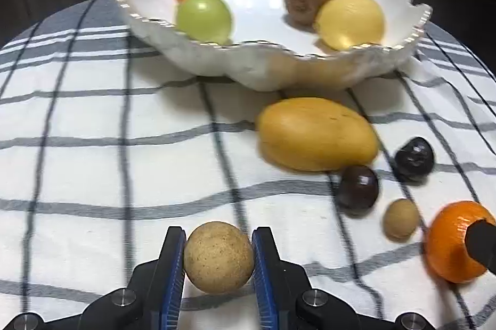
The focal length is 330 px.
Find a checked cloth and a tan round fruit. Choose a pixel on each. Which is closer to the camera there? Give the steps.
Checked cloth: at (63, 165), depth ≈ 19.5 cm
Tan round fruit: at (217, 258), depth ≈ 10.0 cm
Comparison: 10.0 < 19.5
Closer: tan round fruit
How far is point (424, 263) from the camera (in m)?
0.15
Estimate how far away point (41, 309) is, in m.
0.13
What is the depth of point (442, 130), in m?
0.22
